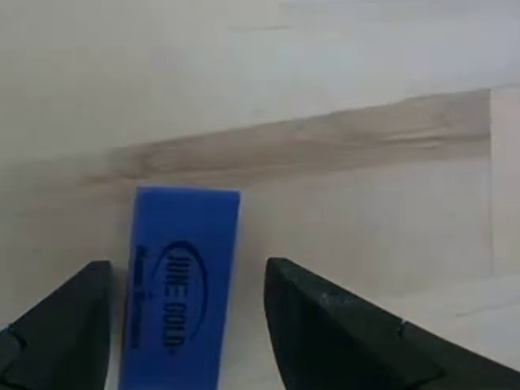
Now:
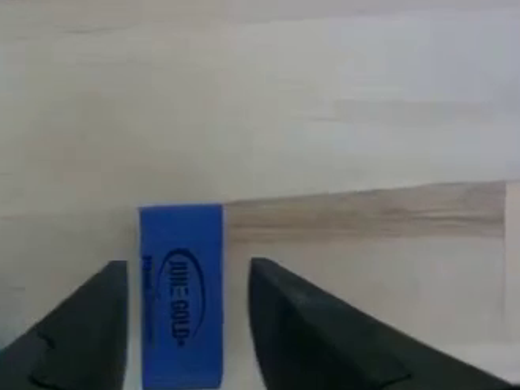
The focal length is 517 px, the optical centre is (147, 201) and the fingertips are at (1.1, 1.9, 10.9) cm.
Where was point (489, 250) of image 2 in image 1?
[471, 173]
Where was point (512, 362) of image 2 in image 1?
[501, 300]
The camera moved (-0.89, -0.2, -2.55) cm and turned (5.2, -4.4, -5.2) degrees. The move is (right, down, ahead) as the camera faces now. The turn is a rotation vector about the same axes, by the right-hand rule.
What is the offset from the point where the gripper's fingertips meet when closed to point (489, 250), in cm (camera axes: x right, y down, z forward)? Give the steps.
Same point in image 1: (471, 173)
Lens distortion: small
Without the rotation = (471, 173) rotated by (-5.2, 4.4, 5.2) degrees = (529, 253)
Parallax in x = 529 - 489 = 40 px
Pixels from centre = 529 - 147 = 382 px
Depth = (focal length × move right - pixels from centre × move ahead) / parallax = (517 × (-0.89) - 382 × (-2.55)) / 40 = (-460.13 - (-974.1)) / 40 = 513.97 / 40 = 12.8 cm
Right of the camera = (x - centre x) × depth / focal length = (489 - 147) × 12.8 / 517 = 8.5 cm
Down from the camera = (y - centre y) × depth / focal length = (250 - 201) × 12.8 / 517 = 1.2 cm
Offset = (right, down, depth) - fingertips = (8.5, 1.2, 12.8) - (1.1, 1.9, 10.9) = (7.4, -0.7, 1.9) cm
Is that point where the fingertips would close? no
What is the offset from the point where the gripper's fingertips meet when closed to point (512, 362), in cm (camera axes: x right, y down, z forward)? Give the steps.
Same point in image 1: (501, 300)
Lens distortion: small
Without the rotation = (501, 300) rotated by (-5.2, 4.4, 5.2) degrees = (559, 394)
Parallax in x = 559 - 512 = 47 px
Pixels from centre = 559 - 147 = 412 px
Depth = (focal length × move right - pixels from centre × move ahead) / parallax = (517 × (-0.89) - 412 × (-2.55)) / 47 = (-460.13 - (-1050.6)) / 47 = 590.47 / 47 = 12.6 cm
Right of the camera = (x - centre x) × depth / focal length = (512 - 147) × 12.6 / 517 = 8.9 cm
Down from the camera = (y - centre y) × depth / focal length = (362 - 201) × 12.6 / 517 = 3.9 cm
Offset = (right, down, depth) - fingertips = (8.9, 3.9, 12.6) - (1.1, 1.9, 10.9) = (7.8, 2.0, 1.7) cm
Is that point where the fingertips would close? no
